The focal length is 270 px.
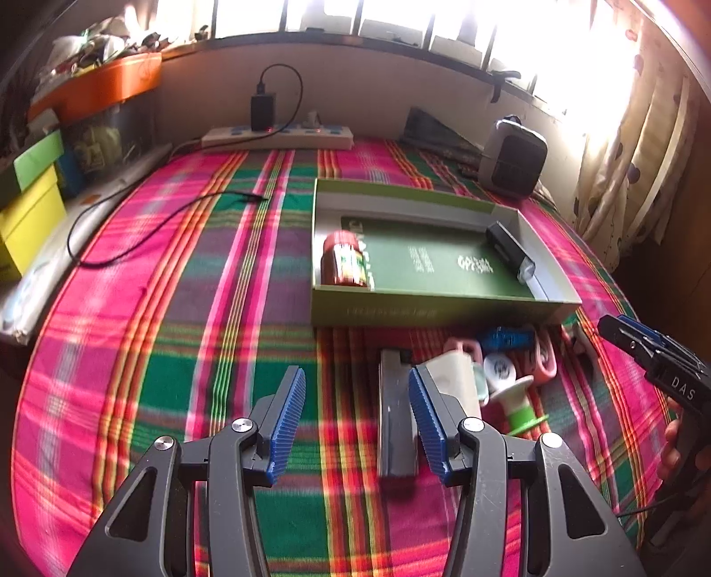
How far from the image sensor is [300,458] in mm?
122

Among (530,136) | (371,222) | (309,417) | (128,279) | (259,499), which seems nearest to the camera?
(259,499)

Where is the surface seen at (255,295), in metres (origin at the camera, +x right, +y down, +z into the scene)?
(-0.070, -0.004, 0.185)

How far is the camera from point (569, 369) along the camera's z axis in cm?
18.2

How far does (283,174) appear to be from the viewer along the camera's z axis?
0.31m

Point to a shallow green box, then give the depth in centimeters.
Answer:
(445,309), 16.9 centimeters

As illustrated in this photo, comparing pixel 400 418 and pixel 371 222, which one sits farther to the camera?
pixel 371 222

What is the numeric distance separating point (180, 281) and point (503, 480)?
8.91 inches

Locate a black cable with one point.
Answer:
(141, 246)

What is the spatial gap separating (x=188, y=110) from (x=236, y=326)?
51.6cm

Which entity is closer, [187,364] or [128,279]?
[187,364]

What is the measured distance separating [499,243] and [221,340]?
26.5 cm

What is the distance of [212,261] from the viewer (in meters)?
0.20

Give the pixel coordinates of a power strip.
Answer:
(276, 138)

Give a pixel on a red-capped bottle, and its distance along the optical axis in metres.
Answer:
(345, 262), 0.169 metres

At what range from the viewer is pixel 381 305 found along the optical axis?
0.530ft

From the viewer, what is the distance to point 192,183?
0.921 feet

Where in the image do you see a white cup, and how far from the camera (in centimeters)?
[453, 377], 12.9 centimeters

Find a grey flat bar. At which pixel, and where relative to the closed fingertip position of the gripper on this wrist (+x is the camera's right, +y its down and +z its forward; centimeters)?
[396,422], offset (2.2, 2.8, 0.2)

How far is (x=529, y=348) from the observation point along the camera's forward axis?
16.7 cm

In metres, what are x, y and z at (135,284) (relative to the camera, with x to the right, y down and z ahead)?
(-0.180, -0.014, 0.172)

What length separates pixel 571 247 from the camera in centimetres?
33.9

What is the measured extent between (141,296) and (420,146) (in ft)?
1.74
